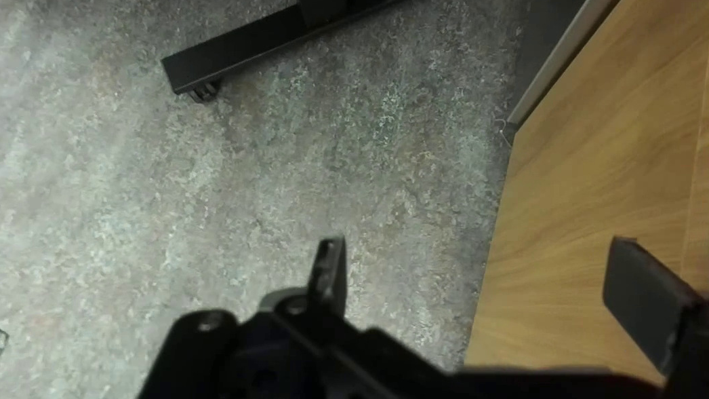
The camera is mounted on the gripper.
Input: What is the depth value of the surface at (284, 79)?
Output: It's 96.3 cm away.
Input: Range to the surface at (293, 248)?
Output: About 89.9 cm.
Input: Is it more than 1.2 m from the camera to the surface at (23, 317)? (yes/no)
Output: no
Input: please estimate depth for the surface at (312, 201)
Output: Somewhere near 91.3 cm.
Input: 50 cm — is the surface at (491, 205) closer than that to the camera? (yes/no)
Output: no
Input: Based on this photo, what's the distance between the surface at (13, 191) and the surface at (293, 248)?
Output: It comes to 53.7 cm.
